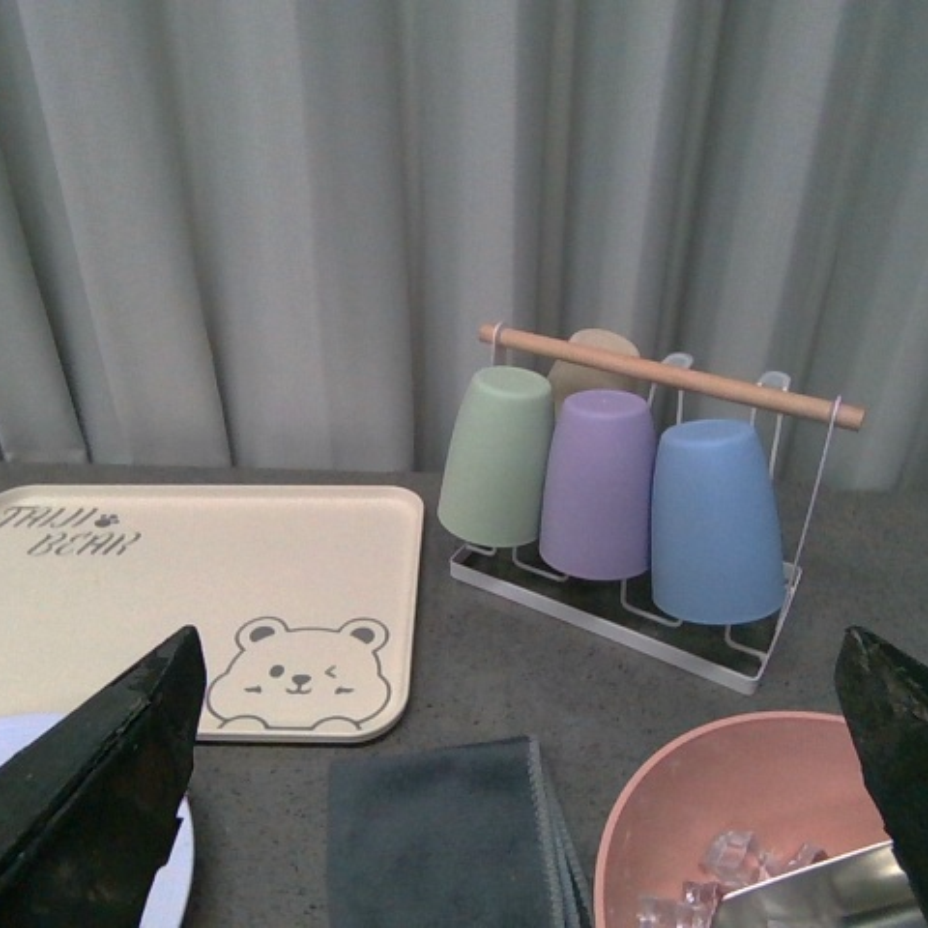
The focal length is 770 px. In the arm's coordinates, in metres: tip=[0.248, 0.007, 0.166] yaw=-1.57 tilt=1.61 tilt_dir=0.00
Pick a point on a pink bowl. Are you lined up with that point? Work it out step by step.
Pink bowl: pixel (729, 820)
Going straight down, the gripper lands: below the image
Offset right in the image ≈ 0.114 m
Offset up in the image ≈ 0.155 m
Image right, in the arm's axes = (cos(yaw), sin(yaw)) = (cos(-1.57), sin(-1.57)) = (0.001, -1.000)
Image up, in the arm's axes = (-sin(yaw), cos(yaw)) = (1.000, 0.001)
Move = offset right × image right + offset up × image up = 0.114 × (0.001, -1.000) + 0.155 × (1.000, 0.001) = (0.155, -0.114) m
Goal = tip + move = (0.248, 0.007) + (0.155, -0.114) = (0.403, -0.107) m
Distance to move = √(0.155² + (-0.114)²) = 0.192 m
Lined up (within 0.02 m)? 0.192 ≥ 0.02, so no
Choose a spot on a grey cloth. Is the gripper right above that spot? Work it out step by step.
Grey cloth: pixel (441, 840)
Going straight down, the gripper lands: below the image
Offset right in the image ≈ -0.017 m
Offset up in the image ≈ 0.172 m
Image right, in the arm's axes = (cos(yaw), sin(yaw)) = (cos(-1.57), sin(-1.57)) = (0.001, -1.000)
Image up, in the arm's axes = (-sin(yaw), cos(yaw)) = (1.000, 0.001)
Move = offset right × image right + offset up × image up = -0.017 × (0.001, -1.000) + 0.172 × (1.000, 0.001) = (0.172, 0.017) m
Goal = tip + move = (0.248, 0.007) + (0.172, 0.017) = (0.420, 0.024) m
Distance to move = √(0.172² + 0.017²) = 0.173 m
Lined up (within 0.02 m)? 0.173 ≥ 0.02, so no
